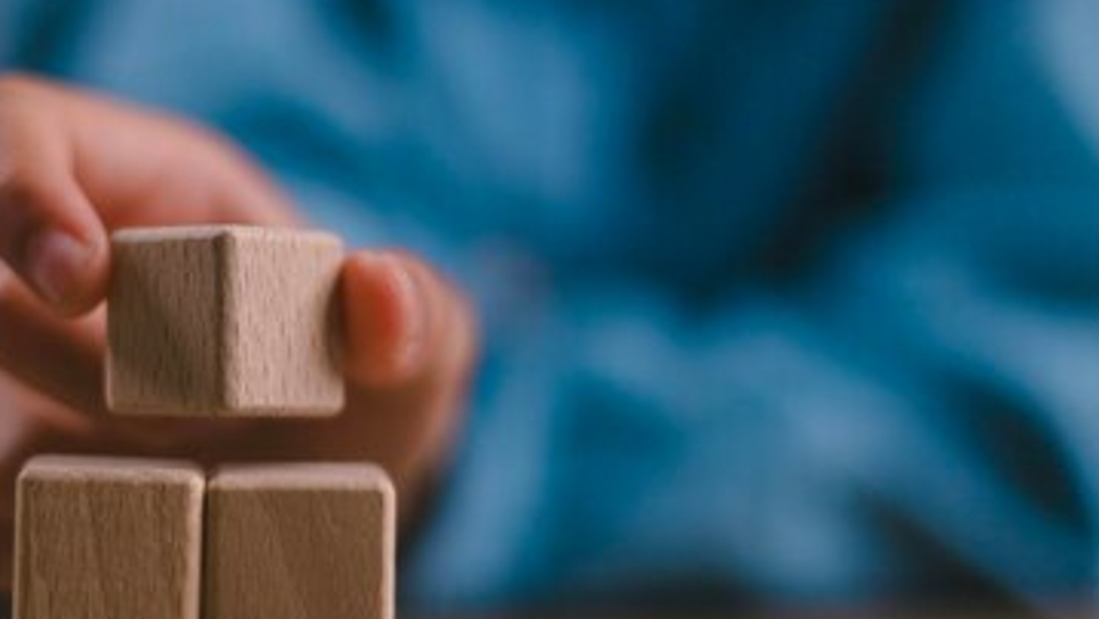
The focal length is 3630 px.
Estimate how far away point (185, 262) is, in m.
0.58
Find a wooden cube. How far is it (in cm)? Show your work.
Position in the image: (221, 323)
Endpoints: (111, 320), (329, 323)
Span in the image = √((329 − 111)² + (323 − 320)²) = 218 px
Real span ≈ 3.5 cm
Distance from the camera = focal length × real span / span in the image = 3630 × 3.5 / 218 = 58.3 cm
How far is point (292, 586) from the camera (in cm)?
58.3
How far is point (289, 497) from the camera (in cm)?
58.4
